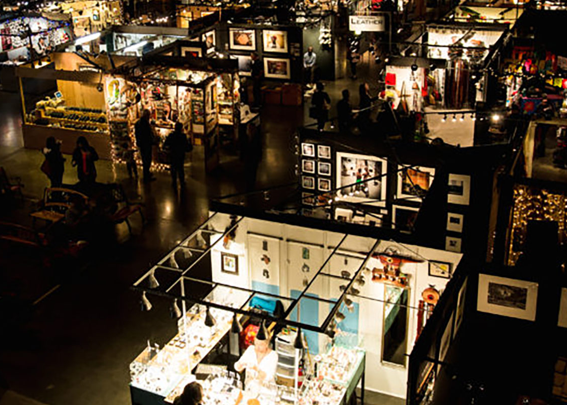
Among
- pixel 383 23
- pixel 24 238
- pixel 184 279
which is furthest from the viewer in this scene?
pixel 383 23

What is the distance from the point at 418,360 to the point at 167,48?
11173 mm

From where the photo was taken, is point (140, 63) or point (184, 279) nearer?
point (184, 279)

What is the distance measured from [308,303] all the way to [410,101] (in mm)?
7983

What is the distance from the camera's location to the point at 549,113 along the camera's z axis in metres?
11.9

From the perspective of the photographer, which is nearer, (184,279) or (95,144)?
(184,279)

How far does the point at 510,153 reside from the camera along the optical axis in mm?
7735

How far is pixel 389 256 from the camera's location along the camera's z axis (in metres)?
6.72

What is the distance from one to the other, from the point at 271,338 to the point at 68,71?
851cm

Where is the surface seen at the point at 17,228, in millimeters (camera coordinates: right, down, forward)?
(-3852, 386, 9422)

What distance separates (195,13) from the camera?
1904 cm

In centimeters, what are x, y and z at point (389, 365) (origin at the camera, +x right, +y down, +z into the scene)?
(102, 159, 692)

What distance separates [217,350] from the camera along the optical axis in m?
6.78

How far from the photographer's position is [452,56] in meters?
13.1

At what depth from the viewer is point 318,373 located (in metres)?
6.33

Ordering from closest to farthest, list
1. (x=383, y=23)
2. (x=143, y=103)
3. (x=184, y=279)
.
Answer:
(x=184, y=279) < (x=143, y=103) < (x=383, y=23)

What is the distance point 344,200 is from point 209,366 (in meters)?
3.21

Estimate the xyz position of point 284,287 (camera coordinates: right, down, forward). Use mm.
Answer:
(-3, 888, 7187)

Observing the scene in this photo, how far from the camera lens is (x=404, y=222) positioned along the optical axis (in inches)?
324

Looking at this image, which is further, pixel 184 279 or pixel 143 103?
pixel 143 103

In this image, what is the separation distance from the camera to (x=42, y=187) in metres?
11.5

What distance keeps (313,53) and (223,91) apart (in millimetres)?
4009

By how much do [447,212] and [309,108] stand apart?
313 inches
